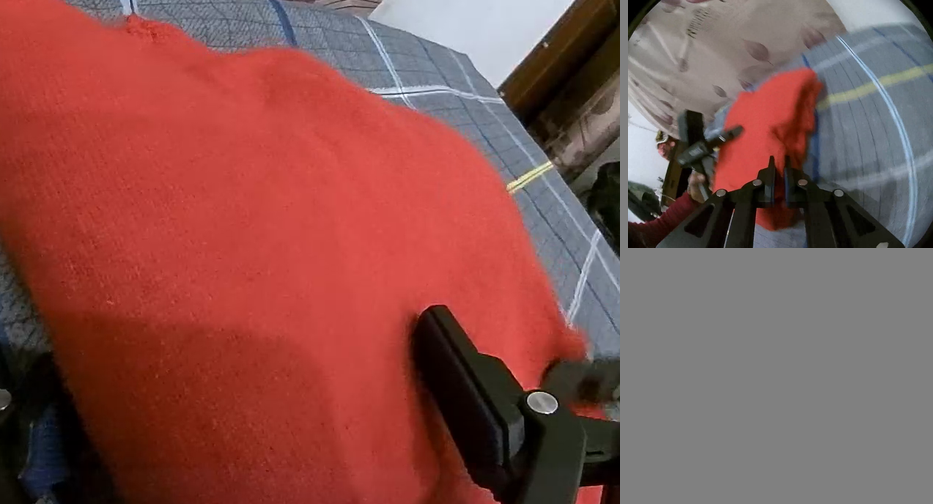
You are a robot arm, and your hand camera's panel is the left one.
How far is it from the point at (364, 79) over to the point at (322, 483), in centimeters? 27.6
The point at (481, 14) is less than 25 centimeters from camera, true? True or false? false
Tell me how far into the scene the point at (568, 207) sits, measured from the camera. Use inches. 18.1
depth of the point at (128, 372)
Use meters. 0.075
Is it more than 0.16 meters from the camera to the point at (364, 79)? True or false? true
